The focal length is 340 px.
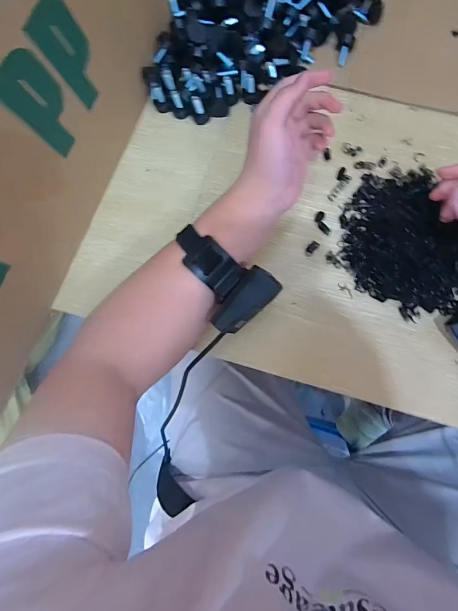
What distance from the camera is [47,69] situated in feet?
0.901

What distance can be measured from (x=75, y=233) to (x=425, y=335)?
396 millimetres

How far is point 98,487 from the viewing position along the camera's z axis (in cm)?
24.5

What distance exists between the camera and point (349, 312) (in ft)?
1.187

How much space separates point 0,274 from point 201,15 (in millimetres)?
366

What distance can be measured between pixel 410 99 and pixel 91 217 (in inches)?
16.40

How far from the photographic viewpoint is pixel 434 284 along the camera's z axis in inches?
13.51

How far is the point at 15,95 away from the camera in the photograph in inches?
10.27

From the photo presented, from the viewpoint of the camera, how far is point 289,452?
1.673 feet

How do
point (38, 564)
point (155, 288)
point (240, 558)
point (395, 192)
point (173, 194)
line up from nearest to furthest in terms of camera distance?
1. point (38, 564)
2. point (240, 558)
3. point (155, 288)
4. point (395, 192)
5. point (173, 194)

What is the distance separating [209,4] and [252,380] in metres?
0.493

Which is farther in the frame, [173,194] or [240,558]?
[173,194]

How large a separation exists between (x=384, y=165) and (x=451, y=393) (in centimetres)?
25.8

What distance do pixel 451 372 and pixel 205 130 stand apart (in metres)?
0.389

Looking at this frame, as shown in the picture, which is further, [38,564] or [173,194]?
[173,194]

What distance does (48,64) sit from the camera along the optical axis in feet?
0.896

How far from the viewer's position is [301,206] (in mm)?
375

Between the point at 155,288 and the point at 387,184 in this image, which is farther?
the point at 387,184

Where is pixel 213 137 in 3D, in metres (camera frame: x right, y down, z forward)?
(-0.019, -0.208, 0.402)

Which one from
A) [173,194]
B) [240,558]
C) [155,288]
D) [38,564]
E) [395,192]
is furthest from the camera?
[173,194]

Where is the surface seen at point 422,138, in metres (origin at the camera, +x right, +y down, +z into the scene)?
(0.235, -0.202, 0.370)

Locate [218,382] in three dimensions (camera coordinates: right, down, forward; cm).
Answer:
(-1.2, 10.3, 50.6)

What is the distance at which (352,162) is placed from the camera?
1.228 ft
